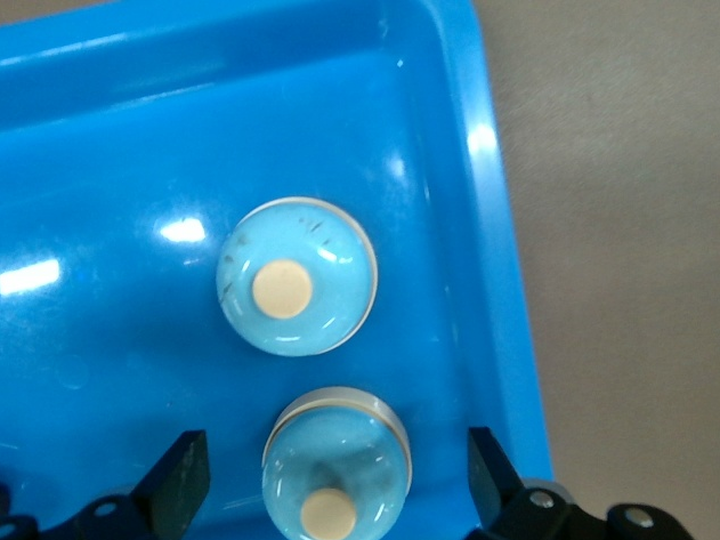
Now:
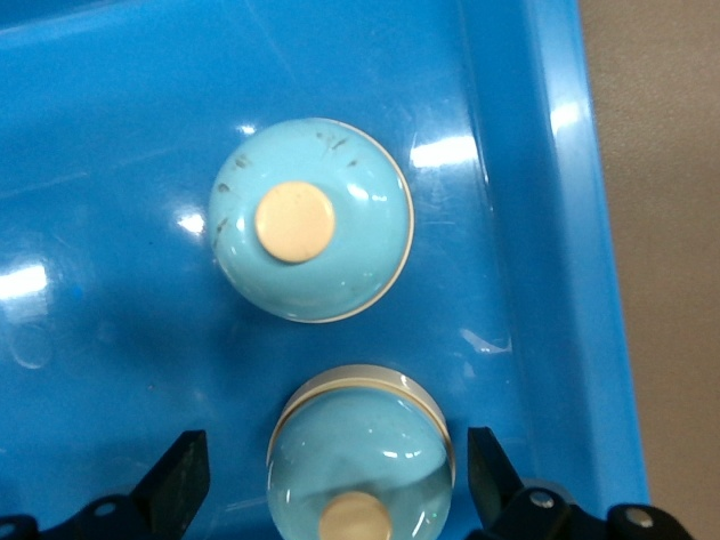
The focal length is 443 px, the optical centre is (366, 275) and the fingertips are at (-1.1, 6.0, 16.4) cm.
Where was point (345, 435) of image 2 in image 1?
[323, 444]
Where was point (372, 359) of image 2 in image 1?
[347, 381]
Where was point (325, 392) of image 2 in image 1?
[308, 410]
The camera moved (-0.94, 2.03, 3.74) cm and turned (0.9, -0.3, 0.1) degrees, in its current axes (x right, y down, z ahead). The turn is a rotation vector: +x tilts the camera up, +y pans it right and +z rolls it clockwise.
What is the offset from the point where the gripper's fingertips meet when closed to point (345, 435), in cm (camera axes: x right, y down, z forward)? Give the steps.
Match in image 1: (323, 444)
Lens distortion: small
With the camera's turn undone = (323, 444) rotated by (-0.9, 0.3, -0.1) degrees = (325, 452)
Parallax in x = 325 - 345 = -20 px
Pixels from centre = 325 - 366 = -41 px
Depth = (focal length * move right - pixels from centre * move ahead) / parallax = (443 * (-0.94) - (-41) * 3.74) / (-20) = (-416.42 - (-153.34)) / (-20) = -263.08 / (-20) = 13.2 cm
Right of the camera = (x - centre x) * depth / focal length = (345 - 366) * 13.2 / 443 = -0.6 cm
Down from the camera = (y - centre y) * depth / focal length = (435 - 275) * 13.2 / 443 = 4.8 cm
From the fingertips = (right, down, depth) - fingertips = (-0.6, 4.8, 13.2) - (-1.1, 6.0, 16.4) = (0.5, -1.2, -3.2) cm
Between the fingers? maybe
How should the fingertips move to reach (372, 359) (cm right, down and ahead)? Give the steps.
Match in image 1: (347, 381)
Lens distortion: small
With the camera's turn undone = (347, 381) rotated by (-0.9, 0.3, -0.1) degrees = (349, 388)
Parallax in y = 388 - 359 = 29 px
Pixels from centre = 388 - 275 = 113 px
Depth = (focal length * move down - pixels from centre * move ahead) / parallax = (443 * 2.03 - 113 * 3.74) / 29 = (899.29 - 422.62) / 29 = 476.67 / 29 = 16.4 cm
Right of the camera = (x - centre x) * depth / focal length = (372 - 366) * 16.4 / 443 = 0.2 cm
Down from the camera = (y - centre y) * depth / focal length = (359 - 275) * 16.4 / 443 = 3.1 cm
From the fingertips = (right, down, depth) - fingertips = (0.2, 3.1, 16.4) - (-1.1, 6.0, 16.4) = (1.3, -2.9, 0.0) cm
Between the fingers? no
